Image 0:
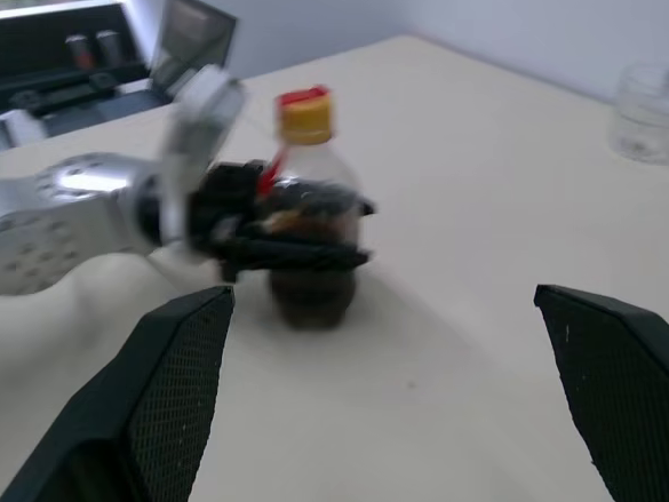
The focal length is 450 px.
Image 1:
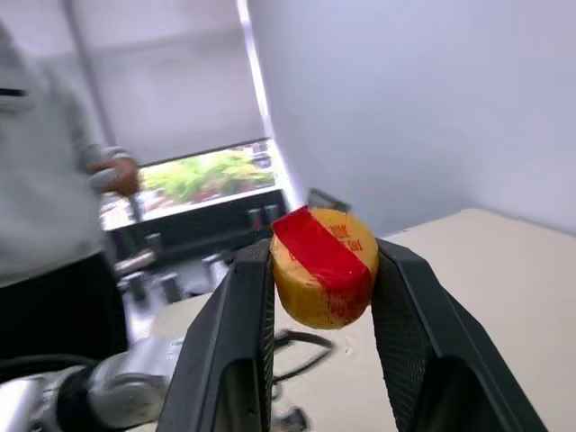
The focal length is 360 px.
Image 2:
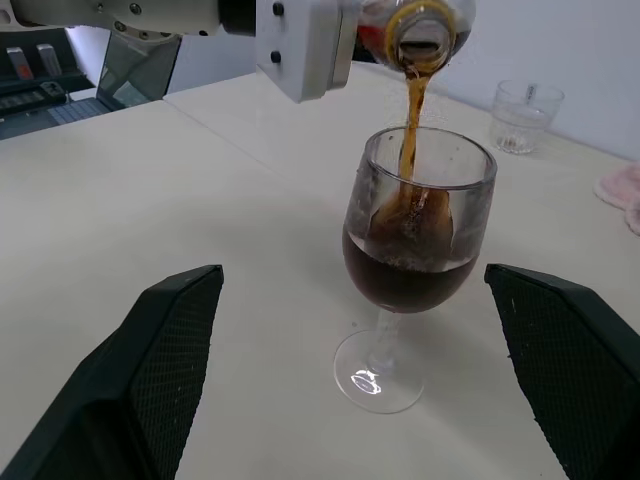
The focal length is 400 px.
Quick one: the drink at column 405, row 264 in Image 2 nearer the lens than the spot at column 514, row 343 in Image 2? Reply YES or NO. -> NO.
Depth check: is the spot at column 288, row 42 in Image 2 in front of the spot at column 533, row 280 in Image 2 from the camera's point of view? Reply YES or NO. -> NO.
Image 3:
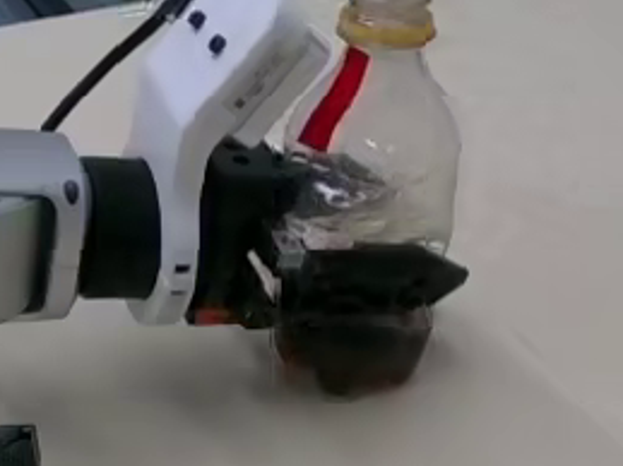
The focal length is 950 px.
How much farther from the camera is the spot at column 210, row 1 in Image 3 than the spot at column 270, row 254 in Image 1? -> 22.1 cm.
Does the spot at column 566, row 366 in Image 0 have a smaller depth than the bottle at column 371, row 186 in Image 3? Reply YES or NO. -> YES.
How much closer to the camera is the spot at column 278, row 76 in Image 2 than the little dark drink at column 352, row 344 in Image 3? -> 19.3 cm.
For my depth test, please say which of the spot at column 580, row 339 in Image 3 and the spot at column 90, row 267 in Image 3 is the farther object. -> The spot at column 580, row 339 in Image 3.
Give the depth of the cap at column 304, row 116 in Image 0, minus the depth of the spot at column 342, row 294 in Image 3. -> -8.7 cm.
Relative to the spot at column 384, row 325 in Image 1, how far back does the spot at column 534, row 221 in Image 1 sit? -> 67.8 cm.
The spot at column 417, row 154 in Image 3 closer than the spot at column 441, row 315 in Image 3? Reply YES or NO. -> YES.
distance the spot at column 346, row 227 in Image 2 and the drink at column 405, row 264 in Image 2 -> 3.9 cm.
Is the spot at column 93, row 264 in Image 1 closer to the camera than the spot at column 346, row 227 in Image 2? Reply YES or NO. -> NO.
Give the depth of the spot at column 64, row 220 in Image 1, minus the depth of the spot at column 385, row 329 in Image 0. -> 40.3 cm.
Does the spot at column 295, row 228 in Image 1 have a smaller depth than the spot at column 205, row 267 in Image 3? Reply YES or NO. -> YES.
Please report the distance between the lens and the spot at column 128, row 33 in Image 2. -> 22.0 cm.
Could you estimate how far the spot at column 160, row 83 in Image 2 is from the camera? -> 92.1 cm.
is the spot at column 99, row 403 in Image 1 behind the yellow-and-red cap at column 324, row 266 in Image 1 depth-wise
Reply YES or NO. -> YES.
